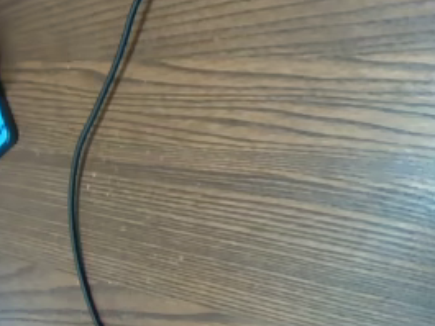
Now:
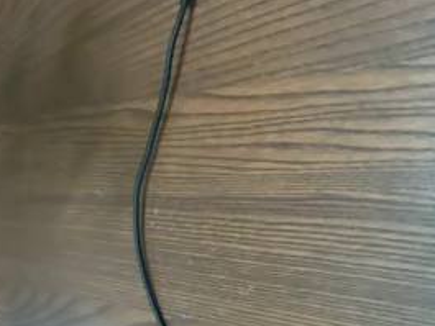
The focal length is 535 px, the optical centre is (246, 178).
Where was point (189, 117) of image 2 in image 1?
[141, 84]
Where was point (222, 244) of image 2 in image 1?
[158, 213]
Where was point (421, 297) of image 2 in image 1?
[345, 278]
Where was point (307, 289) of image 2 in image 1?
[238, 263]
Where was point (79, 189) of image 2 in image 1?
[15, 144]
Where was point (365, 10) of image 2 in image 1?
[327, 2]
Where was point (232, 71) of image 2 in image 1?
[191, 43]
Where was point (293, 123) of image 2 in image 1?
[244, 101]
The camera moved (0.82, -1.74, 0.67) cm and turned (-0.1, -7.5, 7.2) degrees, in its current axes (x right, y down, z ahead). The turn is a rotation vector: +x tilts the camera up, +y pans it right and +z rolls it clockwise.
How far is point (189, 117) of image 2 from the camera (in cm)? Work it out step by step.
Match in image 1: (141, 84)
Lens distortion: small
Without the rotation = (141, 84) rotated by (0.1, 7.5, -7.2) degrees = (201, 94)
Disparity in y = 94 - 117 = -23 px
Pixels from centre = 94 - 178 = -84 px
Depth = (focal length * move down - pixels from centre * move ahead) / disparity = (535 * (-1.74) - (-84) * 0.67) / (-23) = (-930.9 - (-56.28)) / (-23) = -874.62 / (-23) = 38.0 cm
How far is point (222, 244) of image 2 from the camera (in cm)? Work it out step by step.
Match in image 1: (158, 213)
Lens distortion: small
Without the rotation = (158, 213) rotated by (0.1, 7.5, -7.2) degrees = (234, 218)
Disparity in y = 218 - 244 = -26 px
Pixels from centre = 218 - 178 = 40 px
Depth = (focal length * move down - pixels from centre * move ahead) / disparity = (535 * (-1.74) - 40 * 0.67) / (-26) = (-930.9 - 26.8) / (-26) = -957.7 / (-26) = 36.8 cm
